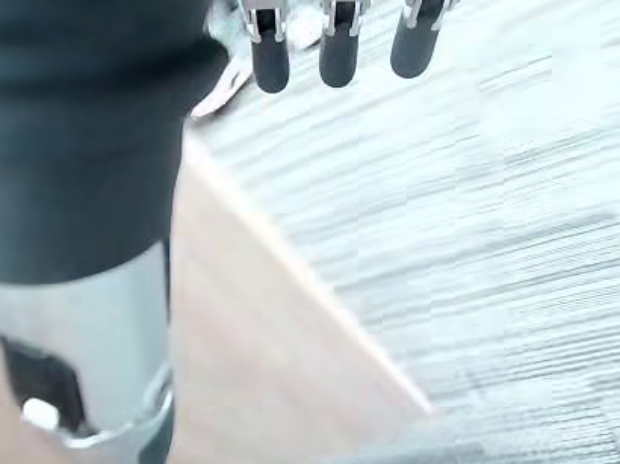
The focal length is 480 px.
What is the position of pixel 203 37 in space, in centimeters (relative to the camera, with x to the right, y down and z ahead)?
(-1.4, -2.5, 6.0)

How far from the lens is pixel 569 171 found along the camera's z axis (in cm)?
72.0

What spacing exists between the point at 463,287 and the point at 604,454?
238 millimetres

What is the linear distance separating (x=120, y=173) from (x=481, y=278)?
68.6cm

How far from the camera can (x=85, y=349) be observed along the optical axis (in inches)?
2.74

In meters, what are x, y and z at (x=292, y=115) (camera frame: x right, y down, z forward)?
(-0.046, -0.303, 1.233)

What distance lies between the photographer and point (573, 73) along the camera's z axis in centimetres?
81.1

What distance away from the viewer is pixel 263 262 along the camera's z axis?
0.675 ft

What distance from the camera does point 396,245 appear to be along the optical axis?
79.4 centimetres

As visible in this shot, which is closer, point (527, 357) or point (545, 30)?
point (527, 357)

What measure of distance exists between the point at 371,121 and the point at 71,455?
995mm

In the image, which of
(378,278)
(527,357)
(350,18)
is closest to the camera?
(350,18)

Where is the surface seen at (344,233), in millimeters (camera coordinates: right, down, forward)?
(59, 2, 877)

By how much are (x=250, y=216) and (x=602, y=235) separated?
59.2 centimetres

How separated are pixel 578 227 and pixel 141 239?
0.700 metres

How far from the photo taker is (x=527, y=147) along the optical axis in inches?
30.56

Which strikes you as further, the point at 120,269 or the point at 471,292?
the point at 471,292

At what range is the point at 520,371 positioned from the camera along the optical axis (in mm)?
603

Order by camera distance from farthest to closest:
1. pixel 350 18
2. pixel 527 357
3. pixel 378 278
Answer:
pixel 378 278 → pixel 527 357 → pixel 350 18

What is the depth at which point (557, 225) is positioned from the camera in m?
0.684

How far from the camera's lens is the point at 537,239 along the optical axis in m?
0.686

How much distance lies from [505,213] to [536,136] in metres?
0.141

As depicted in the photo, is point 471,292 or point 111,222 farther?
point 471,292
